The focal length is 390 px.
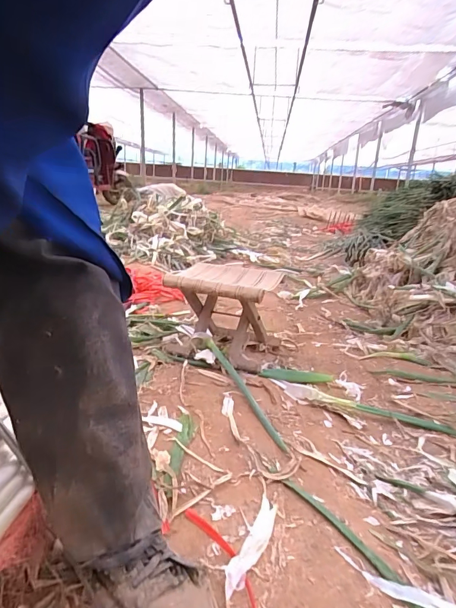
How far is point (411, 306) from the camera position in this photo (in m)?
1.335

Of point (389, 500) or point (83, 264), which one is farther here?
point (389, 500)

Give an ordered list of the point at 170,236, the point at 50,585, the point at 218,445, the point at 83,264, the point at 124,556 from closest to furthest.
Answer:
the point at 83,264 < the point at 124,556 < the point at 50,585 < the point at 218,445 < the point at 170,236

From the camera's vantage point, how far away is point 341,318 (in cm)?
151.5

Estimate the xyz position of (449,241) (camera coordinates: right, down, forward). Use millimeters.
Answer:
(860, -241, 1510)

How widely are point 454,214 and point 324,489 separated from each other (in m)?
1.296

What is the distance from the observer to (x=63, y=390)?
1.250 feet

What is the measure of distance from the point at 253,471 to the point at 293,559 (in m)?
0.173

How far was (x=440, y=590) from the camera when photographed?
1.656 feet

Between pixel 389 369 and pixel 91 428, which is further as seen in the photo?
pixel 389 369

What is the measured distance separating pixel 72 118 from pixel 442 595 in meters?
0.662

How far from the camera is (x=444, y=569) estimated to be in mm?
527

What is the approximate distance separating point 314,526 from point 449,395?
2.083 feet

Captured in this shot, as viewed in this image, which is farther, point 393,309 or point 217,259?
point 217,259

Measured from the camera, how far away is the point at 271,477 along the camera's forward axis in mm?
694

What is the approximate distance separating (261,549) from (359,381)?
63.6cm

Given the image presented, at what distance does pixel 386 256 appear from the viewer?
1.711 meters

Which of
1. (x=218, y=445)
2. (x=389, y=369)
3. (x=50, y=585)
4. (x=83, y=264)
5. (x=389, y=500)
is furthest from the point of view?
(x=389, y=369)

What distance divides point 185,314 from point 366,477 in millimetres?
900

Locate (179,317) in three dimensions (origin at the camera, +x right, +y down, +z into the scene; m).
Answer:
(-0.181, 0.052, 1.452)

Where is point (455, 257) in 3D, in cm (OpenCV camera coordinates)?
(84.2, -17.2, 143.7)

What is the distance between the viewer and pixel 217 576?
19.71 inches

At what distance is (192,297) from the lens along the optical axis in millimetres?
1107
